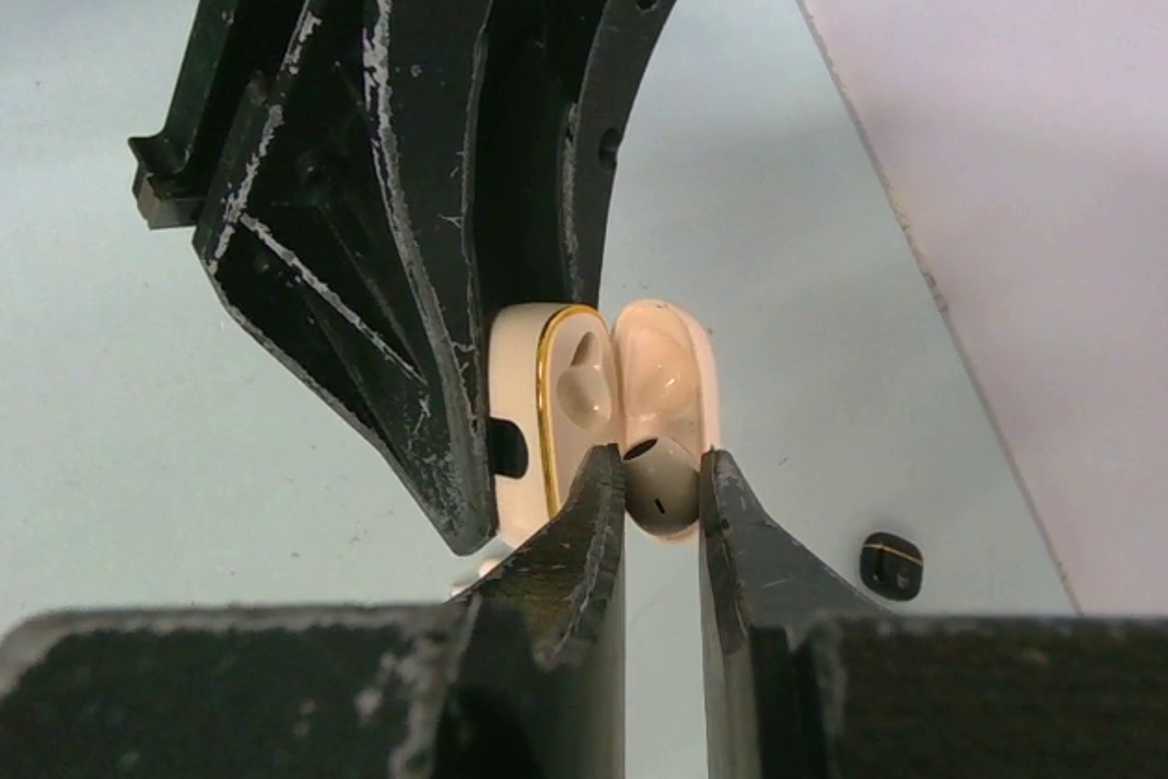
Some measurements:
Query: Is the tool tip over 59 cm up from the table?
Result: No.
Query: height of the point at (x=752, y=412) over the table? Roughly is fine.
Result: About 0 cm.
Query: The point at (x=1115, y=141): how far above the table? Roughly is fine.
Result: About 18 cm.
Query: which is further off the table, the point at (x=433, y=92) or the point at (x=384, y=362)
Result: The point at (x=433, y=92).
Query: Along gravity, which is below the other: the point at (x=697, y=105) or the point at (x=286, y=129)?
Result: The point at (x=697, y=105).
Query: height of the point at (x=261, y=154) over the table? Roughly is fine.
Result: About 28 cm.
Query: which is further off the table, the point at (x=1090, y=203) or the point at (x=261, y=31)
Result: The point at (x=261, y=31).
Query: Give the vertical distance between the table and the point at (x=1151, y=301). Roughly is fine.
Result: About 16 cm.
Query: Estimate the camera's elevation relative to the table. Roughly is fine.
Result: About 43 cm.
